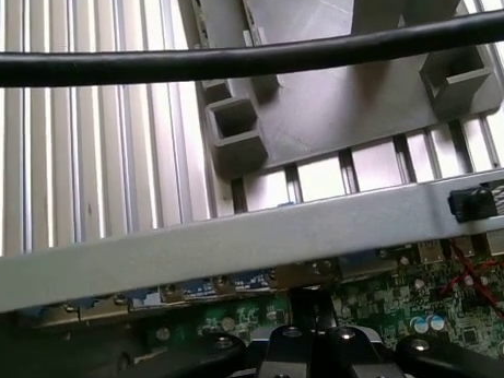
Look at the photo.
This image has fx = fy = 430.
Q: Check whether the grey holder located at [236, 143] measures more than 3 inches from side to side.
A: No.
